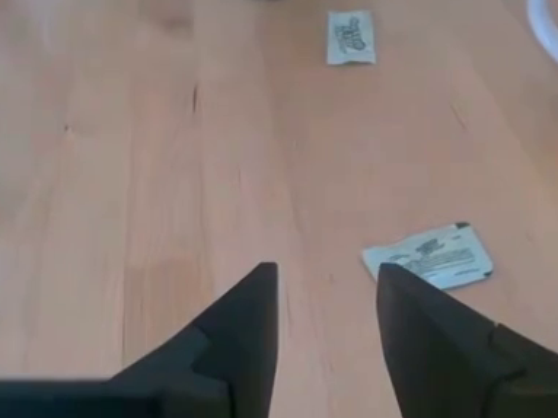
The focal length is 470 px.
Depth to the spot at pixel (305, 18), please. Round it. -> 36cm
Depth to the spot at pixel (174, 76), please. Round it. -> 34cm
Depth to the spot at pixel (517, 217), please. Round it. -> 25cm
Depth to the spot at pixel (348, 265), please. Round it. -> 24cm
